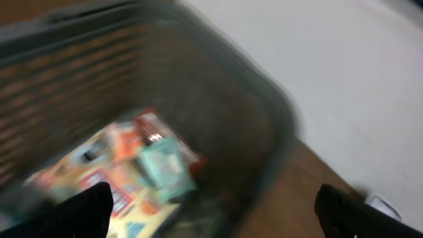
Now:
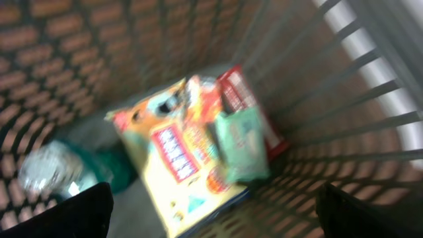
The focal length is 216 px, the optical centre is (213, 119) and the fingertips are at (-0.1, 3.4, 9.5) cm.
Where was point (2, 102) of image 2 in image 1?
out of view
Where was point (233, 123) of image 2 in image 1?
[155, 152]
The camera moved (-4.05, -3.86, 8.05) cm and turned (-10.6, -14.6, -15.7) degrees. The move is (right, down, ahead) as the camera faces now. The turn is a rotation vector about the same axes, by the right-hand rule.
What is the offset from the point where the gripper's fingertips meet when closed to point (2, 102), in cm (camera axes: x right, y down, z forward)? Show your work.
Match in image 1: out of view, so can't triangulate
Depth by eye ≈ 22.4 cm
Right of the camera ≈ -22.2 cm
Down from the camera ≈ -1.8 cm
From the fingertips = (right, down, depth) - fingertips = (-22.2, -1.8, 22.4) - (-0.1, 3.4, 9.5) = (-22.1, -5.2, 12.9) cm
If I closed now, would that point be between the fingertips? no
